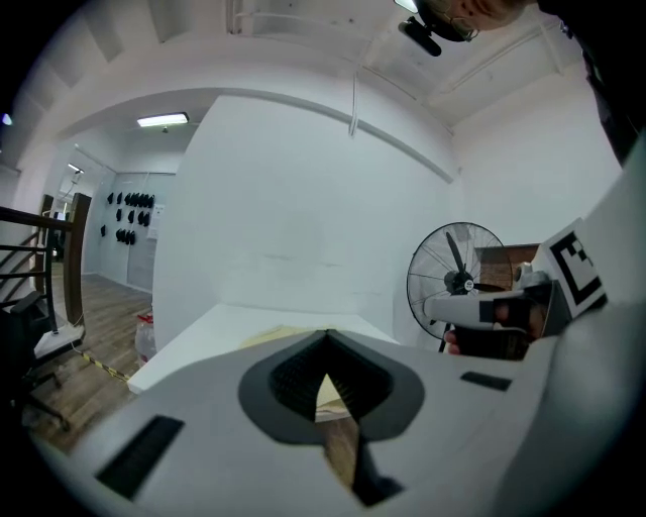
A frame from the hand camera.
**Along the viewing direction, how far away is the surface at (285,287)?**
77.3 cm

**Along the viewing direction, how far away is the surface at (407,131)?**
100.6 cm

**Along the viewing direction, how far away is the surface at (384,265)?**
95.3 cm

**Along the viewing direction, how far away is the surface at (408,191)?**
103.8 cm

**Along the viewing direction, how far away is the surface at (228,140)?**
68.0 cm

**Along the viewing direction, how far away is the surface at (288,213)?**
78.4 cm

